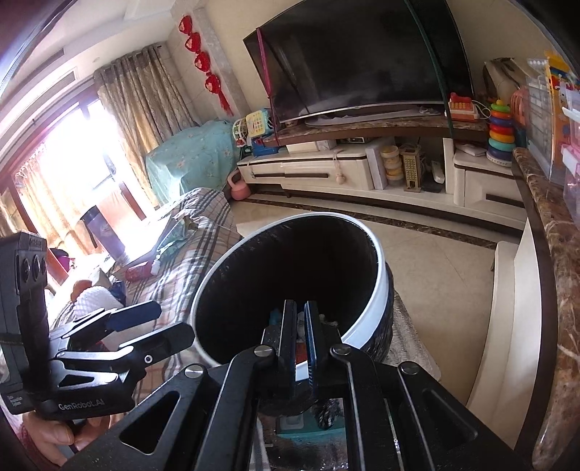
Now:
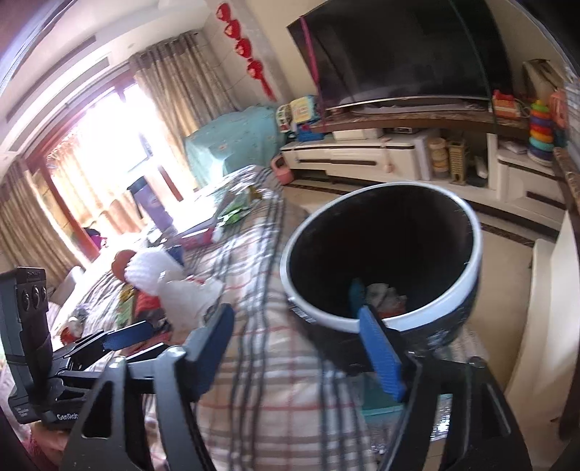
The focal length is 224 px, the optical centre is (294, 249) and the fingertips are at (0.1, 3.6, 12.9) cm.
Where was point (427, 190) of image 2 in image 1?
[342, 220]
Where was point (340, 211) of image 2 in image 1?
[255, 246]
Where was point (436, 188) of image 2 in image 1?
[350, 218]
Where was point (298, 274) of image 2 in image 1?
[209, 313]
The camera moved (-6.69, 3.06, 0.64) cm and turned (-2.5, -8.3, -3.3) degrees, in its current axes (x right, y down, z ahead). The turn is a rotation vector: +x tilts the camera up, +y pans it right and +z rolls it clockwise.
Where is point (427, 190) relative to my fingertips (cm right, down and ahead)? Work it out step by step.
Same point in image 1: (342, 220)
Lens distortion: too large to triangulate
Estimated depth: about 21.8 cm
Right of the camera: about 15.3 cm
Down from the camera: about -6.8 cm
From the fingertips = (right, down, depth) - fingertips = (15.3, -6.8, 21.8) - (0.1, 3.6, 12.9) = (15.2, -10.4, 8.9) cm
Is that point where the fingertips would close? no
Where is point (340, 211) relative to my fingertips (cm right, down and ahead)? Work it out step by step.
Same point in image 1: (255, 246)
Lens distortion: small
With the camera's turn undone = (255, 246) rotated by (2.5, 8.3, 3.3) degrees = (288, 235)
Disparity in x = 288 - 340 = -52 px
Pixels from centre = 288 - 294 = -6 px
Depth = (focal length * move right - pixels from centre * move ahead) / disparity = (224 * (-6.69) - (-6) * 0.64) / (-52) = (-1498.56 - (-3.84)) / (-52) = -1494.72 / (-52) = 28.7 cm
Right of the camera = (x - centre x) * depth / focal length = (340 - 294) * 28.7 / 224 = 5.9 cm
Down from the camera = (y - centre y) * depth / focal length = (211 - 249) * 28.7 / 224 = -4.9 cm
From the fingertips = (right, down, depth) - fingertips = (5.9, -4.9, 28.7) - (0.1, 3.6, 12.9) = (5.8, -8.5, 15.8) cm
Is that point where the fingertips would close? no
